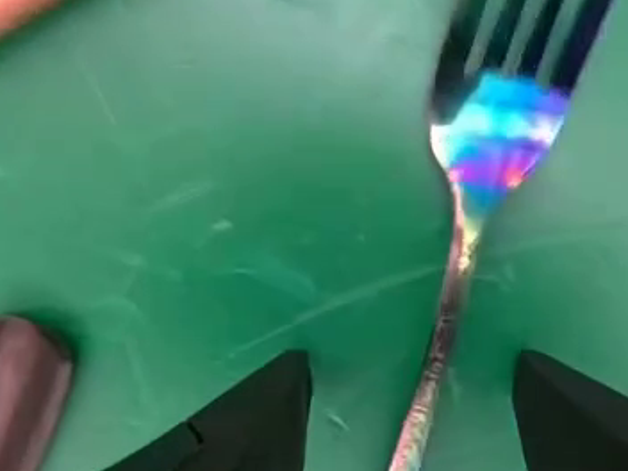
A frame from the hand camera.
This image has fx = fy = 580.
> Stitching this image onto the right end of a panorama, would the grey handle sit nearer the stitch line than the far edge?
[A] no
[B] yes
B
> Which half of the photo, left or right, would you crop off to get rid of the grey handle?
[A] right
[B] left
B
